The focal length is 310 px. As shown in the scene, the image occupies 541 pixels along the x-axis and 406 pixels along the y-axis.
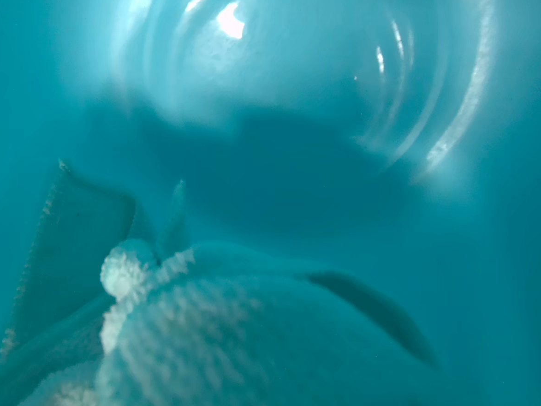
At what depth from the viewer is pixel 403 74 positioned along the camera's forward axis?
5.35 inches

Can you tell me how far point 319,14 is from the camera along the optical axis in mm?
123

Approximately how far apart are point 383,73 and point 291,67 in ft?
0.119

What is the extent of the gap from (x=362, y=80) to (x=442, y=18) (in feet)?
0.102

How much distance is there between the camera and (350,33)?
127 millimetres

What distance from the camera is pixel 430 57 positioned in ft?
0.438

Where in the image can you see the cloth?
(252,353)

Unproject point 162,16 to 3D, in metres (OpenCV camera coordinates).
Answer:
(-0.046, -0.073, 0.122)

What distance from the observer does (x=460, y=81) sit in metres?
0.137

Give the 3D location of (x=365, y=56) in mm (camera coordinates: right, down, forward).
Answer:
(36, -54, 132)

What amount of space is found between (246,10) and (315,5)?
0.026 m

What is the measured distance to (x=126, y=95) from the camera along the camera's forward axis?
0.129m

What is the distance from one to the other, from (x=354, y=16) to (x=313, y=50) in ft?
0.056

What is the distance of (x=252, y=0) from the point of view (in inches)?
4.71

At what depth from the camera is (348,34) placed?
127mm
